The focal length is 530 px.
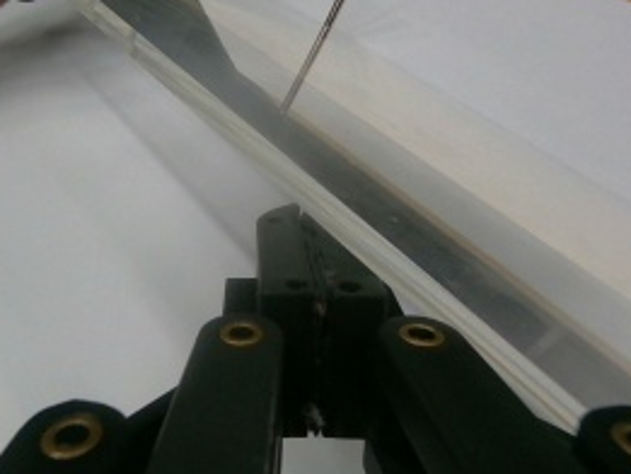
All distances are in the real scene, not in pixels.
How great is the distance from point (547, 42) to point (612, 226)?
163mm

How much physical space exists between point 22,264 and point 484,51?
1.017ft

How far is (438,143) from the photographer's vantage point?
0.291 m

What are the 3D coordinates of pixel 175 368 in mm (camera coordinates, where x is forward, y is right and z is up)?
(206, -56, -53)

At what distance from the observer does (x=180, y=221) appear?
253mm

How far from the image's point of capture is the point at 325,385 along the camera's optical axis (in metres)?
0.083

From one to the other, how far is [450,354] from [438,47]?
12.96 inches

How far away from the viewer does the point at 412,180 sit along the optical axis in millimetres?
269

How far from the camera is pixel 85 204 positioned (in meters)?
0.257

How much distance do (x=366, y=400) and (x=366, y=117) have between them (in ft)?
0.805

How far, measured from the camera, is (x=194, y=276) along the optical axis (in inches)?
9.17

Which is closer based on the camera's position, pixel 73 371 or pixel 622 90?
pixel 73 371

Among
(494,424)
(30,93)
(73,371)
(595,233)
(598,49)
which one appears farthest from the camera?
(598,49)

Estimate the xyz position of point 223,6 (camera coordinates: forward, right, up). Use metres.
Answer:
(0.388, -0.070, 0.175)

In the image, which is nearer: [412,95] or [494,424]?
[494,424]

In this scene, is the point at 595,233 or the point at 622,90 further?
the point at 622,90

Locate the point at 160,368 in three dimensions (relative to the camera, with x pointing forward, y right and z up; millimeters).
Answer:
(206, -62, -53)

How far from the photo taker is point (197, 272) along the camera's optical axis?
0.235m

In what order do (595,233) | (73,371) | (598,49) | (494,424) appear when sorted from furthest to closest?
(598,49) > (595,233) > (73,371) > (494,424)

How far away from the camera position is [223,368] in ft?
0.214

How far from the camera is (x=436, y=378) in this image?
0.066m

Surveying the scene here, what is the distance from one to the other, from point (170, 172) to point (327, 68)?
0.130m

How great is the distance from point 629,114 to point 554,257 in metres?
0.131
